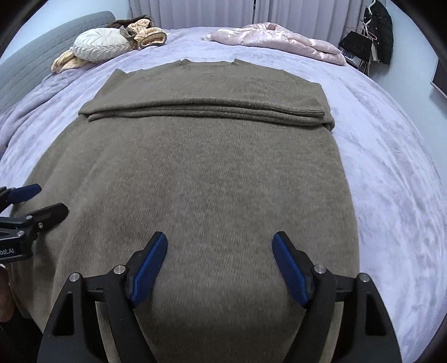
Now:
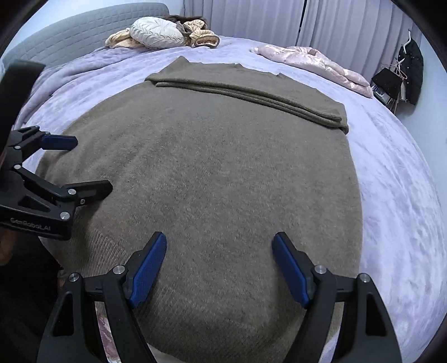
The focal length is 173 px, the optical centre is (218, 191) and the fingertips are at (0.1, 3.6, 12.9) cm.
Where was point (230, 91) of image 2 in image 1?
[167, 109]
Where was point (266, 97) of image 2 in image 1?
[215, 105]
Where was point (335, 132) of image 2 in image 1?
[318, 132]
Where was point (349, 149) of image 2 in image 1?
[337, 149]
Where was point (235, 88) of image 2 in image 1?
[171, 103]
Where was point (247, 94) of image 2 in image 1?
[189, 108]
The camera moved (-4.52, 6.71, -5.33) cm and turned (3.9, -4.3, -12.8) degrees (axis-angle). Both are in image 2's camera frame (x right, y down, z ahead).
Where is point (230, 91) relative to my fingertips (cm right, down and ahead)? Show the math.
Match in image 1: (167, 109)
Lens distortion: too large to triangulate
Depth by eye ≈ 24.4 cm
Right of the camera ≈ 1.9 cm
Down from the camera ≈ -16.0 cm
Offset = (right, down, depth) - fingertips = (1.9, -16.0, 24.4) - (0.1, 3.6, 12.9) = (1.8, -19.6, 11.5) cm
Would closing now pinch that exact spot? no
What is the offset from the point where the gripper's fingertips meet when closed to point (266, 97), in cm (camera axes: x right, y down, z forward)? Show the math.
Match in image 1: (215, 105)
Lens distortion: too large to triangulate
Depth by eye ≈ 23.6 cm
Right of the camera ≈ 7.4 cm
Down from the camera ≈ -14.8 cm
Offset = (right, down, depth) - fingertips = (7.4, -14.8, 23.6) - (0.1, 3.6, 12.9) = (7.3, -18.4, 10.7) cm
Would closing now pinch that exact spot? no
